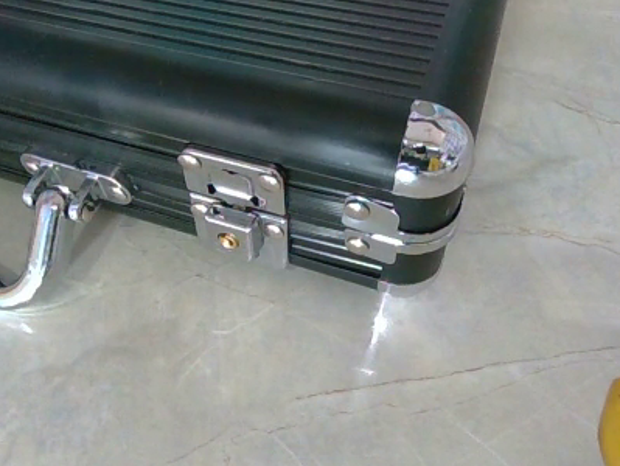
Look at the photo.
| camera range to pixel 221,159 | 14.1 cm. |
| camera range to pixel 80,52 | 14.4 cm. |
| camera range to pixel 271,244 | 16.3 cm. |
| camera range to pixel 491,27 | 15.8 cm. |
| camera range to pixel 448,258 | 18.7 cm. |
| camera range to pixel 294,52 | 14.2 cm. |
